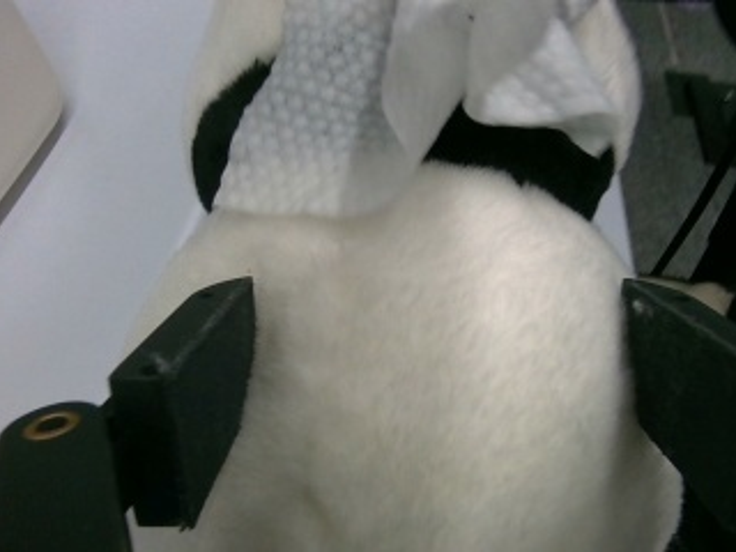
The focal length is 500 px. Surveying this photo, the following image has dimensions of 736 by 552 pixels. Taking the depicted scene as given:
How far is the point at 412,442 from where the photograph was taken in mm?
99

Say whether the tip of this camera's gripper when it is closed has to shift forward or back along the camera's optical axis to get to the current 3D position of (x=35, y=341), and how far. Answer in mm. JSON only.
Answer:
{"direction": "forward", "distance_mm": 97}

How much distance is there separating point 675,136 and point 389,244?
1.343 meters

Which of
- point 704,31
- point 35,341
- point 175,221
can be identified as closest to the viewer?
point 35,341

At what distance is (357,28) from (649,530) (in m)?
0.122

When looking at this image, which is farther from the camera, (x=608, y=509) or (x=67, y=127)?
(x=67, y=127)

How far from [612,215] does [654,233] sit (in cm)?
94.7

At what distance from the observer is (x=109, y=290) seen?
0.725ft

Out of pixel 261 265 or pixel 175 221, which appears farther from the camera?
pixel 175 221

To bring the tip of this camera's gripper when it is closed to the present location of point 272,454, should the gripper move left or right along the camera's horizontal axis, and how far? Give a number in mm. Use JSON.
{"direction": "left", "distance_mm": 35}

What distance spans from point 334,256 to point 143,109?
219 mm

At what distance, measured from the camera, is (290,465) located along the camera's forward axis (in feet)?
0.347

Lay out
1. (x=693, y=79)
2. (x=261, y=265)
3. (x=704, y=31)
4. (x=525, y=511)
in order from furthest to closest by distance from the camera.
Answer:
1. (x=704, y=31)
2. (x=693, y=79)
3. (x=261, y=265)
4. (x=525, y=511)

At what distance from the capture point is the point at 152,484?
0.068 meters

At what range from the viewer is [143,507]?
6.9 centimetres

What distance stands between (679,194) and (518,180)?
1.192m

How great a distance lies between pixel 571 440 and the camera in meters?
0.098

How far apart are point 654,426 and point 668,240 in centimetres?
111.6

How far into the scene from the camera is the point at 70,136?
0.269 m

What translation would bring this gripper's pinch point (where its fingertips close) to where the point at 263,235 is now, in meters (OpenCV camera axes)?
(-0.039, -0.017, 0.004)

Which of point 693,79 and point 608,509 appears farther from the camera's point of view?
point 693,79

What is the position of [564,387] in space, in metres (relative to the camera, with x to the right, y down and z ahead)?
(0.040, 0.023, 0.099)

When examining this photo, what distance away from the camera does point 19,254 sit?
0.760ft

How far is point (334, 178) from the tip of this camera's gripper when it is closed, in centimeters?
3.8

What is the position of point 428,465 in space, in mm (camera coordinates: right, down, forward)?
(12, 37, 97)

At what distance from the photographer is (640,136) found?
3.874ft

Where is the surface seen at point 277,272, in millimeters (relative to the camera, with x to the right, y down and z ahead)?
(-21, -1, 116)
